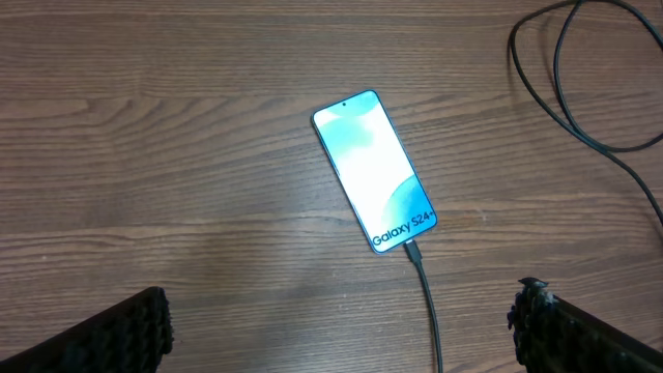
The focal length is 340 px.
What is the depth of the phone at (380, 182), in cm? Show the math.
Real size ≈ 15.6 cm
Opposite edges: (341, 101), (408, 239)
Size in pixels = √((408 - 341)² + (239 - 101)²) = 153 px
Depth = focal length × real size / size in pixels = 340 × 15.6 / 153 = 34.7 cm
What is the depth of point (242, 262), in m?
0.322
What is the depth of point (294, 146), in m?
0.343
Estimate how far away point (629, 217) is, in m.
0.388
